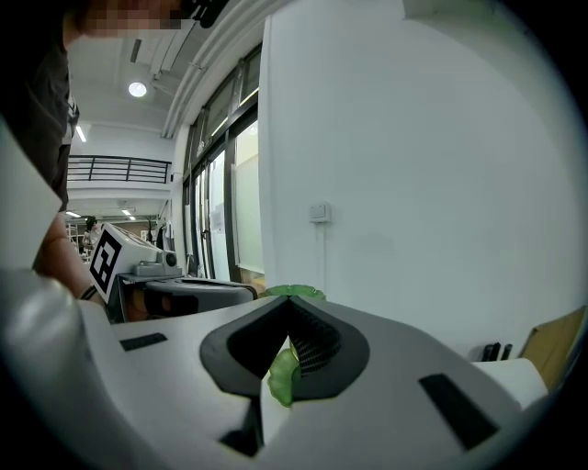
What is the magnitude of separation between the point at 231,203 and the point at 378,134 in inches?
63.95

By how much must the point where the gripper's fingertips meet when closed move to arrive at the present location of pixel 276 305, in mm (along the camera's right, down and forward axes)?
(-3, -1, -17)

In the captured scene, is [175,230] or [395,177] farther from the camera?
[175,230]

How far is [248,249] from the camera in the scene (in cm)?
151.1

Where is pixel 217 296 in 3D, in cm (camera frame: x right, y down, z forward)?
(-6.5, 5.9, 10.8)

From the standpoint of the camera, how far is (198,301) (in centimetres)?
10.0

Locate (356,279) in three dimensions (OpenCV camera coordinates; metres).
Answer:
(0.269, 0.201, 0.518)

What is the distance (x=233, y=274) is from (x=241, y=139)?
176.5 centimetres

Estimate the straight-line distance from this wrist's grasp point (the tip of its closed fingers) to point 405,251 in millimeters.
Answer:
507

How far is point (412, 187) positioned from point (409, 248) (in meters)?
0.212

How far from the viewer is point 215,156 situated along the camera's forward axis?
6.465ft

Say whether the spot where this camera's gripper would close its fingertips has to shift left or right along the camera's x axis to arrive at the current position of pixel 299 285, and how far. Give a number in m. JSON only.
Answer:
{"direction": "right", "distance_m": 0.032}

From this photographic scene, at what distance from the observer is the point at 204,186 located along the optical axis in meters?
2.166

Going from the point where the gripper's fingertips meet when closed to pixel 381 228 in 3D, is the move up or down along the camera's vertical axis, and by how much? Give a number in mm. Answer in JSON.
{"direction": "up", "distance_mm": 63}

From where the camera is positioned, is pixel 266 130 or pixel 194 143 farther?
pixel 194 143

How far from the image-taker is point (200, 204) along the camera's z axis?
228.4 centimetres

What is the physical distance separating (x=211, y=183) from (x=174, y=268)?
2.364 m

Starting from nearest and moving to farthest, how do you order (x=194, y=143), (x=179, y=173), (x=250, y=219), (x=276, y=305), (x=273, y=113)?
(x=276, y=305) → (x=273, y=113) → (x=250, y=219) → (x=194, y=143) → (x=179, y=173)

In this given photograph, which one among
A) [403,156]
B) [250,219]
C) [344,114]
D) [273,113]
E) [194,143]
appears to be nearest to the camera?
[403,156]

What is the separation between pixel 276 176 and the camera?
745mm

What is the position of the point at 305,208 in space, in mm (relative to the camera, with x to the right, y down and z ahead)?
(71, -105, 649)

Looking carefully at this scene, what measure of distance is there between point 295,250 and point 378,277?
39.9 centimetres

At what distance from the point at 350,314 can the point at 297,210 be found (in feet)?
2.037

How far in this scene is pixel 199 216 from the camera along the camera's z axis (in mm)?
2308

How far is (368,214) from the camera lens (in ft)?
1.573

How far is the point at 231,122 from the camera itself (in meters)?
1.483

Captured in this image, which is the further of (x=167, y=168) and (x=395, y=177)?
(x=167, y=168)
